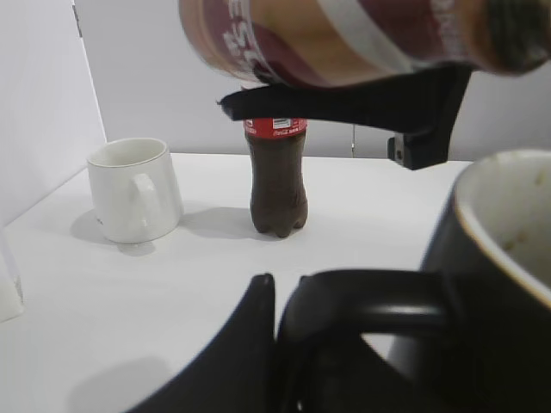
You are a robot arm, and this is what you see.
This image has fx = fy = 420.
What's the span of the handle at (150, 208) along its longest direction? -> 5.2 centimeters
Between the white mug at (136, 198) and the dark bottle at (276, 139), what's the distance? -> 15.1 centimeters
